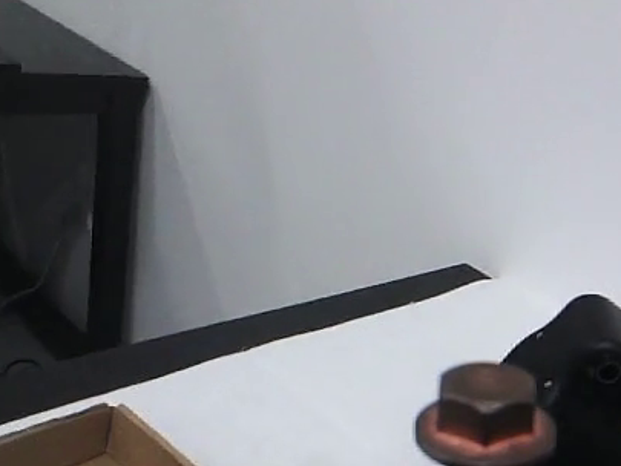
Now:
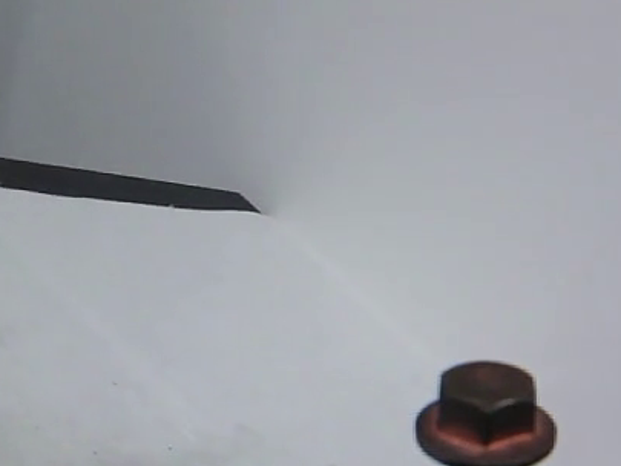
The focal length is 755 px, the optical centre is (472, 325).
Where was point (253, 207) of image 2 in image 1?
[482, 274]
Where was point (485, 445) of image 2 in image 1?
moved
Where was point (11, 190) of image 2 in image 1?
[287, 338]
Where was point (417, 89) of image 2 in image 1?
[600, 126]
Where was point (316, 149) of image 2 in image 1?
[522, 207]
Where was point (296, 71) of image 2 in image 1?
[488, 141]
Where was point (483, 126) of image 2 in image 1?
out of view
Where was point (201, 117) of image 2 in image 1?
[421, 204]
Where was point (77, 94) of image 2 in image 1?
[324, 211]
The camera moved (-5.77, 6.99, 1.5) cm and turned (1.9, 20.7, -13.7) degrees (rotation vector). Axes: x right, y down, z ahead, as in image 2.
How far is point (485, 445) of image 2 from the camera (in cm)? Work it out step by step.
Same point in image 1: it moved, so can't triangulate
Depth ≈ 10.4 cm
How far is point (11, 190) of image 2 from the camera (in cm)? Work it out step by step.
Same point in image 1: (287, 338)
Lens distortion: too large to triangulate
Depth ≈ 61.5 cm
